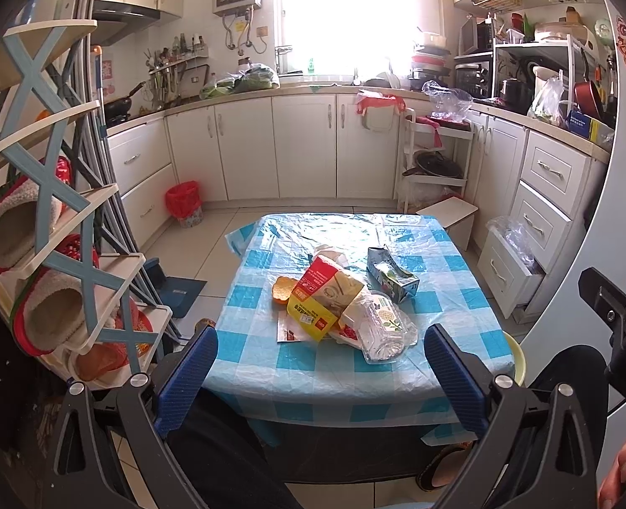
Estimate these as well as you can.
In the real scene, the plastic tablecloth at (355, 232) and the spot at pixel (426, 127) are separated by 32.5in, point to point.
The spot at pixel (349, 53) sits 57.5in from the camera.
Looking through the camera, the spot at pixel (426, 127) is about 41.1in away.
